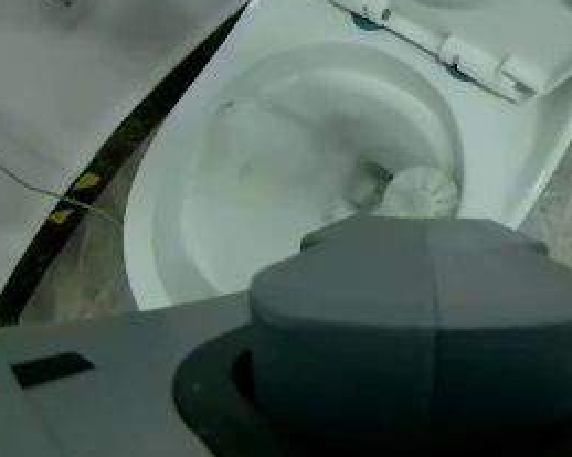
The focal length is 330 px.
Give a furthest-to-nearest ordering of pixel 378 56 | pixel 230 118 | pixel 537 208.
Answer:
pixel 537 208
pixel 230 118
pixel 378 56

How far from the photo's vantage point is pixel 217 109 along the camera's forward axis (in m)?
0.424

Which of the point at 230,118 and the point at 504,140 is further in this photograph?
the point at 230,118

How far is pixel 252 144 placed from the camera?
476mm

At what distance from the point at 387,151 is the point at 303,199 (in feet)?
0.485

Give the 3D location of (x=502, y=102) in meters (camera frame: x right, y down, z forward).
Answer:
(0.216, -0.121, 0.273)

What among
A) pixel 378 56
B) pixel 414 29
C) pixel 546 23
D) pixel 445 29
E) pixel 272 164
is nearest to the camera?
pixel 546 23

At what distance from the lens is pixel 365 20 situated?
13.29 inches

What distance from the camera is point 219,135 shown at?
44.7 cm

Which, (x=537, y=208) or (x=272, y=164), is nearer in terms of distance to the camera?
(x=272, y=164)

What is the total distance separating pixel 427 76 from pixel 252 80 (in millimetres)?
226

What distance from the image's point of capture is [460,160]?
0.298 metres

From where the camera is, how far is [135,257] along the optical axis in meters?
0.378

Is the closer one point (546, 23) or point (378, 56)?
point (546, 23)

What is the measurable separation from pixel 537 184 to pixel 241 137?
37.3 centimetres

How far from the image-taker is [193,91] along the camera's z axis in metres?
0.409

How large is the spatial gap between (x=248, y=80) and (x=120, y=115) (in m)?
0.597

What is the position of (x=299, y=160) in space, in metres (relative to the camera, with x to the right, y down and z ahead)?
(0.017, -0.101, 0.511)

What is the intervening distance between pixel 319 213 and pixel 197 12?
68.1 cm

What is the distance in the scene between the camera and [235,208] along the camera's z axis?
472 mm

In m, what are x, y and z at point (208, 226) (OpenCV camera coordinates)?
(-0.096, -0.001, 0.453)

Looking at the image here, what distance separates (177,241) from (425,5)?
15.16 inches

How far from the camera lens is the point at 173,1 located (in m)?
0.752
